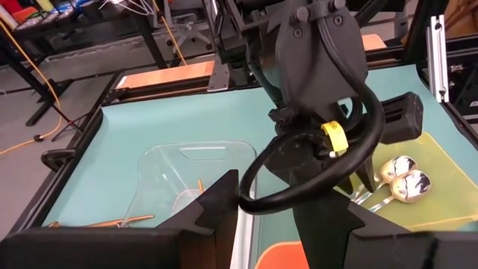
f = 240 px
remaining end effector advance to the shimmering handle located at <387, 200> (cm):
18
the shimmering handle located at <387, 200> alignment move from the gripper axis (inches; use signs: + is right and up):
[+7, -5]
